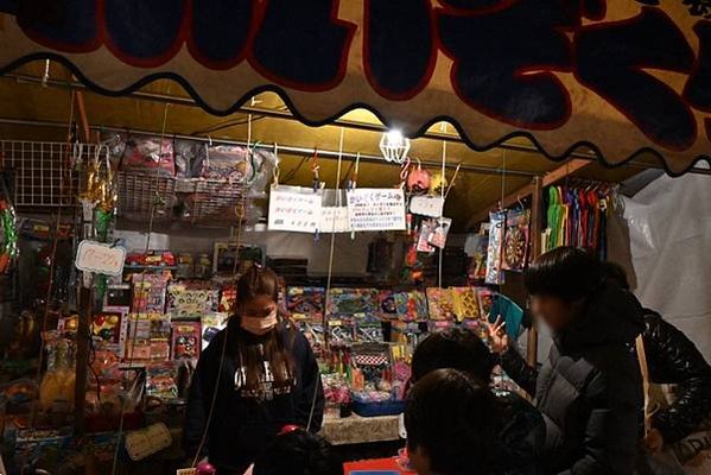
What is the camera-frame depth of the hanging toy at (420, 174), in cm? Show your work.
Edge pixels: (417, 160), (417, 192)
Actual span parallel to the image plane ≈ 22.2 cm
Apparent span = 192 − 160 = 32 px
Focal length ≈ 510 px
Depth = focal length × actual span ÷ apparent span = 510 × 22.2 ÷ 32 = 353.8 cm
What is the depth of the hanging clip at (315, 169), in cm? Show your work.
Edge pixels: (315, 148), (316, 189)
Actual span parallel to the image plane ≈ 26.2 cm
Apparent span = √((316 − 315)² + (189 − 148)²) = 41 px
Depth = focal length × actual span ÷ apparent span = 510 × 26.2 ÷ 41 = 325.9 cm
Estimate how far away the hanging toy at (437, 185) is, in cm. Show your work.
Edge pixels: (439, 172), (439, 194)
Actual span parallel to the image plane ≈ 15.4 cm
Apparent span = 194 − 172 = 22 px
Depth = focal length × actual span ÷ apparent span = 510 × 15.4 ÷ 22 = 357.0 cm
